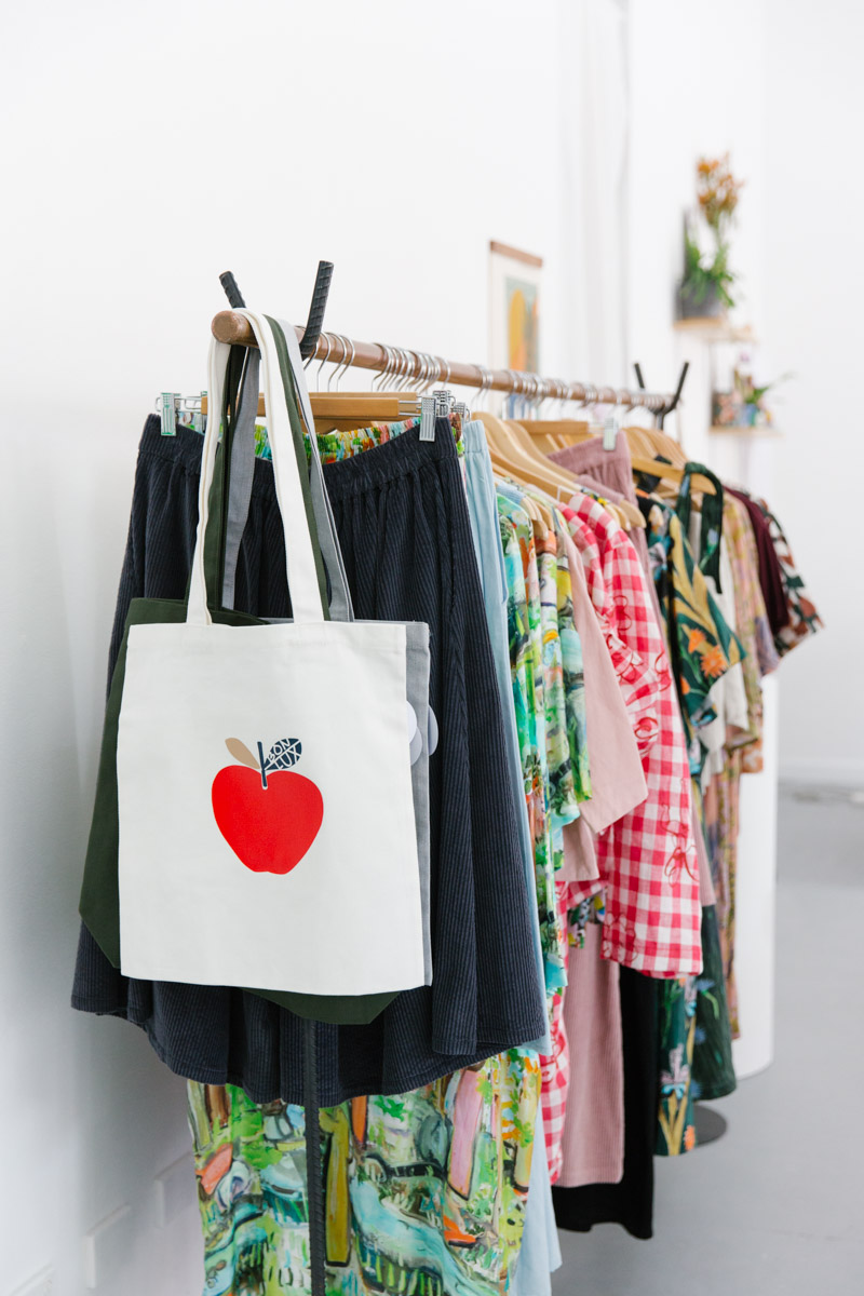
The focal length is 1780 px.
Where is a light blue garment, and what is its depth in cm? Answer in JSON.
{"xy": [499, 646], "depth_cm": 222.9}
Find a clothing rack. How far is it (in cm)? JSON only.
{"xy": [454, 369], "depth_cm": 264.7}
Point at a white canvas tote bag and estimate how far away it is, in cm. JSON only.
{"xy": [267, 778], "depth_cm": 195.9}
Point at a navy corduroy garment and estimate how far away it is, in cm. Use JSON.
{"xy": [467, 784], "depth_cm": 208.6}
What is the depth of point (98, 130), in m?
2.436
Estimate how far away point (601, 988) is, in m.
2.934
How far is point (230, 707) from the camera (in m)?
1.981
